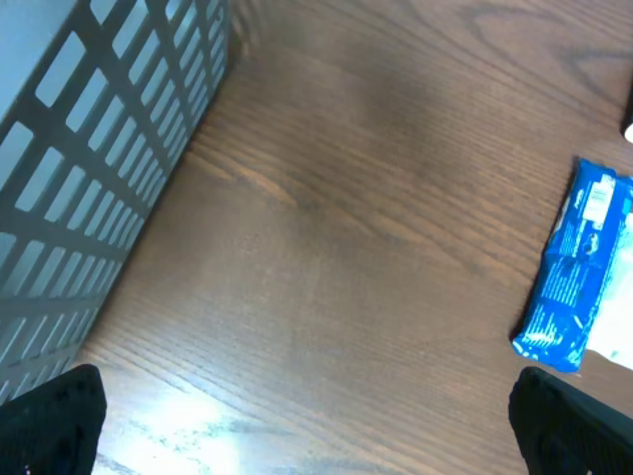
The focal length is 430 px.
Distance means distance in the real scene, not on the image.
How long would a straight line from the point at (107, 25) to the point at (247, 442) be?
30.9 centimeters
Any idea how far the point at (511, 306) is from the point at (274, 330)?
21.5 centimeters
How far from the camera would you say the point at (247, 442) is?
34.5 centimeters
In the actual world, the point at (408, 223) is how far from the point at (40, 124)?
30.2 centimeters
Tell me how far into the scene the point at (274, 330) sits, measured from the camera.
36.2 centimeters
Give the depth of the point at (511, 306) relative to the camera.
39.2 centimeters
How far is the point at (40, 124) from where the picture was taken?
15.4 centimeters
